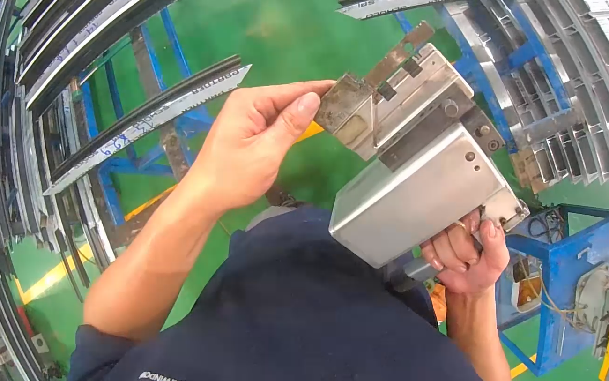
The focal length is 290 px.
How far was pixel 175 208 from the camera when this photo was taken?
0.219 m

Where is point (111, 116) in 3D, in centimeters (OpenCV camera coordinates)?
(-99.0, -40.7, 120.5)

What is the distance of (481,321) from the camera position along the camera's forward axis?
0.286 metres

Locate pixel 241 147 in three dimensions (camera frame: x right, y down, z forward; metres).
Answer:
(-0.045, -0.031, 0.202)

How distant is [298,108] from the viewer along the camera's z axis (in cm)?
21.3

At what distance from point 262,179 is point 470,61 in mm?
716

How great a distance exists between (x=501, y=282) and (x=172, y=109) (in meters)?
1.565

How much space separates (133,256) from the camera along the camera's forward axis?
236mm

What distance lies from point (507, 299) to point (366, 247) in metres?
1.428

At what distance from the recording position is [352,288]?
0.917ft

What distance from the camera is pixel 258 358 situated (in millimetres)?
192

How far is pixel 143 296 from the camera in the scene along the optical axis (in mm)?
236

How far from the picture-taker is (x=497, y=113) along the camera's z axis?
601 mm

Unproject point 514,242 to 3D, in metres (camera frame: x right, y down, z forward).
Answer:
(0.928, 0.208, 1.009)

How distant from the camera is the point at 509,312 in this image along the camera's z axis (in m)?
1.144
